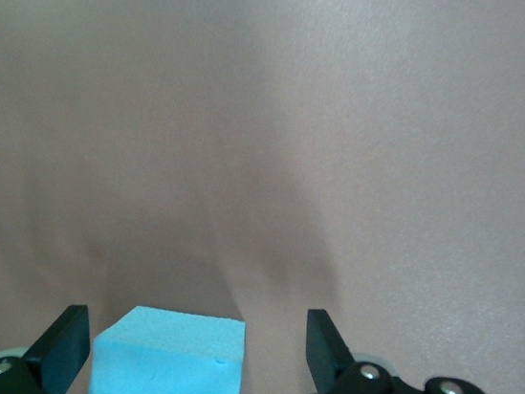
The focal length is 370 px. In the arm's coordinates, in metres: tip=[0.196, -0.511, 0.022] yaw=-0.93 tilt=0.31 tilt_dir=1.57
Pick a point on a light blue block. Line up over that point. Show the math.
Light blue block: pixel (170, 361)
Spot straight below the gripper: (198, 327)
Error right in the image ≈ -0.004 m
Error up in the image ≈ -0.005 m
Image right, in the arm's axes = (cos(yaw), sin(yaw)) = (cos(-0.93), sin(-0.93)) = (0.598, -0.802)
Image up, in the arm's axes = (-sin(yaw), cos(yaw)) = (0.802, 0.598)
Move = error right * image right + error up * image up = -0.004 * (0.598, -0.802) + (-0.005) * (0.802, 0.598) = (-0.006, 0.000) m
Goal = tip + move = (0.196, -0.511) + (-0.006, 0.000) = (0.190, -0.511) m
Distance to move = sqrt((-0.006)^2 + 0.000^2) = 0.006 m
Lined up to begin with (within 0.02 m)? 0.006 < 0.02, so yes
